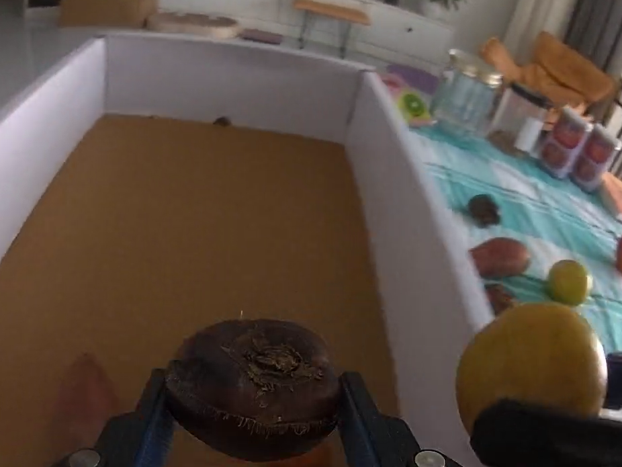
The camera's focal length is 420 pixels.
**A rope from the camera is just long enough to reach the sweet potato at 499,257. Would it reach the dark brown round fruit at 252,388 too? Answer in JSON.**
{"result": "yes"}

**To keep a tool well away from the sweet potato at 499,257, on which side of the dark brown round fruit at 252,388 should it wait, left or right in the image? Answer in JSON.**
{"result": "left"}

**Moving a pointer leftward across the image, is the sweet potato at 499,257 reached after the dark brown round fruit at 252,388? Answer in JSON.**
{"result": "no"}

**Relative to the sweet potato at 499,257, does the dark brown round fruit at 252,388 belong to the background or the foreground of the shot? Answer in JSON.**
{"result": "the foreground"}

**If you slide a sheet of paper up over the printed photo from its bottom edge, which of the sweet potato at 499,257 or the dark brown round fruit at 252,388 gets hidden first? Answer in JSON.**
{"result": "the dark brown round fruit"}

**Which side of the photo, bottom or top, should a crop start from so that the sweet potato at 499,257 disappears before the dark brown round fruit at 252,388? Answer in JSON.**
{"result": "top"}

